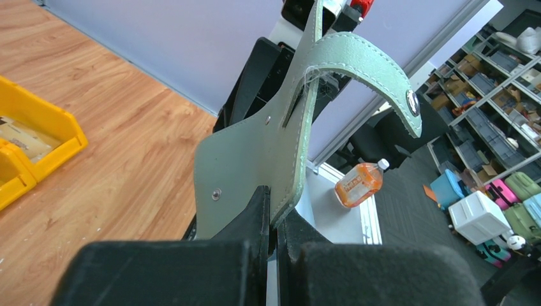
In the comparison between the spot at column 178, row 57 and the spot at column 455, row 101, the closer to the camera is the spot at column 178, row 57.
The real-world distance between the spot at column 172, row 90 and the spot at column 464, row 191 is approximately 4.07 m.
The camera sees the spot at column 520, row 40 at a depth of 4.37 m.
In the real scene, the spot at column 451, row 131 and the spot at column 455, row 101 are separated by 0.82 m, point to point.
The distance from the camera to the spot at column 402, row 224 is 2.84 m.
From where the picture was taken, the spot at column 451, row 131 is about 4.76 m away.
